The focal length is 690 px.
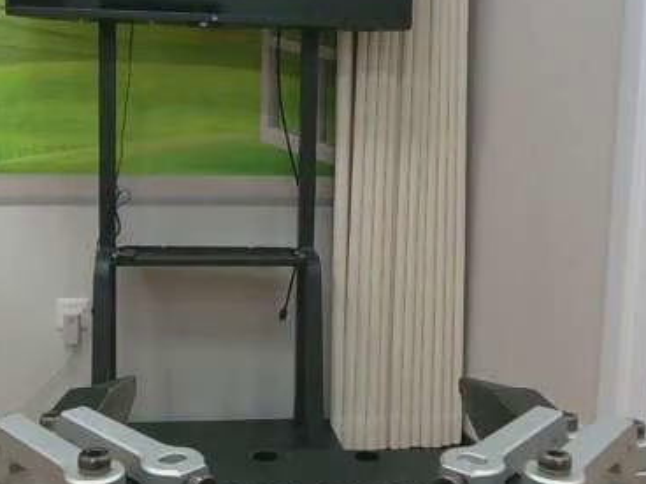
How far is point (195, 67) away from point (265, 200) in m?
0.414

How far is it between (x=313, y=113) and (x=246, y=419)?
88.3 cm

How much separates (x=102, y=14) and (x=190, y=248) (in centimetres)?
63.7

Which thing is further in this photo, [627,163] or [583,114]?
[583,114]

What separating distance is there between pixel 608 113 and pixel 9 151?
143.4cm

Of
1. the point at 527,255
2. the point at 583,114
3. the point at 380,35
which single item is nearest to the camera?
the point at 583,114

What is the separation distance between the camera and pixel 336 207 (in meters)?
1.857

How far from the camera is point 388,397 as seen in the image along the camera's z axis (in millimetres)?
1929

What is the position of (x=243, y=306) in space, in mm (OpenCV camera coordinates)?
(-229, 183, 1957)

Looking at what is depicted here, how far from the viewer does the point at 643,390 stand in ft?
4.463

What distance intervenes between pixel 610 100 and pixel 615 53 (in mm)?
91

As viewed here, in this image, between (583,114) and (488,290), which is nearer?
(583,114)

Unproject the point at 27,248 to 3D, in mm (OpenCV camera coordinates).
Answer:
(-797, 17, 1793)

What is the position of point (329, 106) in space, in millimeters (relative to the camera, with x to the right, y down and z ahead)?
(15, -381, 1928)

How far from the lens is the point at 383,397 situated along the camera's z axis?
1926mm

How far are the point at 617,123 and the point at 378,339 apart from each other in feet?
2.753

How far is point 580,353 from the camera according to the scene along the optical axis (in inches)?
58.37

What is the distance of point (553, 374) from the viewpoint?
62.01 inches

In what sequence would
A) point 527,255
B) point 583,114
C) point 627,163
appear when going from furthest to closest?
point 527,255 > point 583,114 > point 627,163

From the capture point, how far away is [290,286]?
1835mm

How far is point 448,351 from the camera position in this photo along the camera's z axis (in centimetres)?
195.1

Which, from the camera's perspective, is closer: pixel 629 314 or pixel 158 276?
pixel 629 314

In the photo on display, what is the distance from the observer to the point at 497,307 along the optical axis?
1.814 metres
